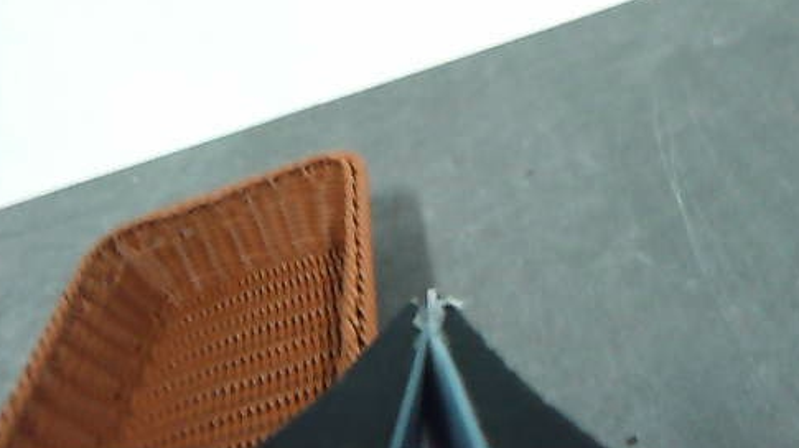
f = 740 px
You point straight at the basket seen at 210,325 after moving 5.6 in left and 7.4 in down.
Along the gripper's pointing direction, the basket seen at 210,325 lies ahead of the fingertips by 11.4 in.
